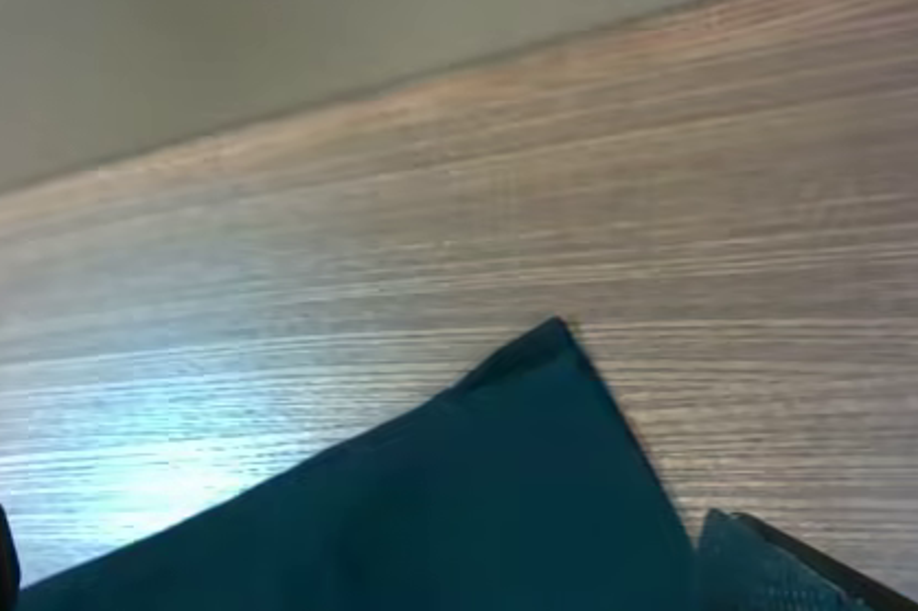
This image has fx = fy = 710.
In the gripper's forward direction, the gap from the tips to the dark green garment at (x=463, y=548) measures 0.104 metres.
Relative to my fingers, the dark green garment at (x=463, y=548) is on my right.
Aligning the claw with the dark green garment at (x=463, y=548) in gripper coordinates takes 0.029 metres to the right and 0.105 metres down.
